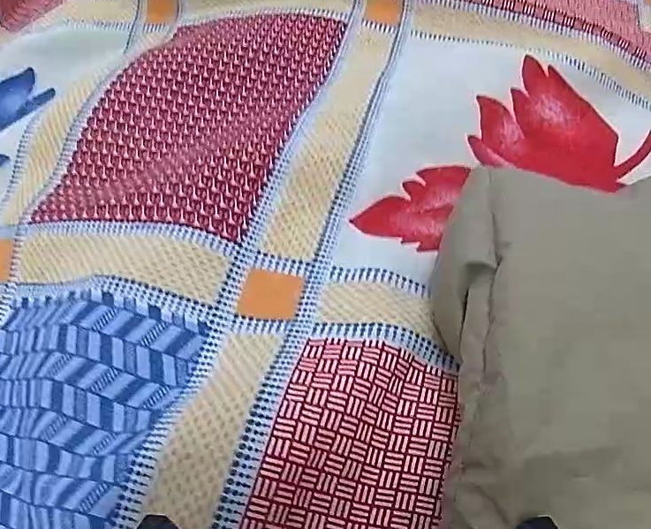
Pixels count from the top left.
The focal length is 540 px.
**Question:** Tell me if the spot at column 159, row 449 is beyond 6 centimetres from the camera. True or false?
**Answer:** true

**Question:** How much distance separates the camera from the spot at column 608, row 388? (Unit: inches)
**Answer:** 4.7 inches

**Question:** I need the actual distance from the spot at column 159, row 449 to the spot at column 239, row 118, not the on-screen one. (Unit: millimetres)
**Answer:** 139 millimetres

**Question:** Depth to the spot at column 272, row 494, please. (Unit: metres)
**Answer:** 0.126 metres

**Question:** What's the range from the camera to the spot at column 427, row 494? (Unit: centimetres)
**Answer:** 13.1 centimetres

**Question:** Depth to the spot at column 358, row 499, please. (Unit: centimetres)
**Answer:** 12.9 centimetres

